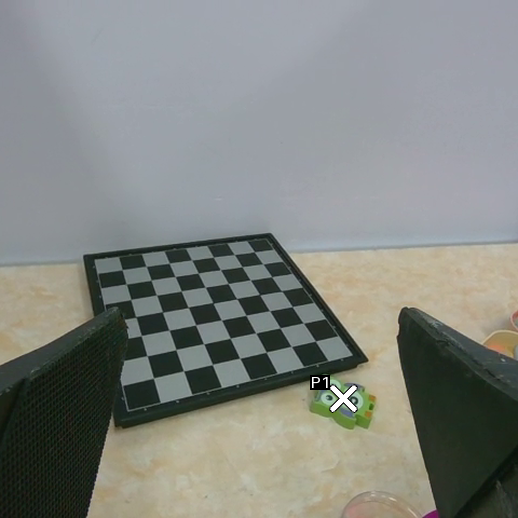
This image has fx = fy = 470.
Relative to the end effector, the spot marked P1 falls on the right.
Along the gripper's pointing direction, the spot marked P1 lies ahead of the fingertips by 14.7 centimetres.
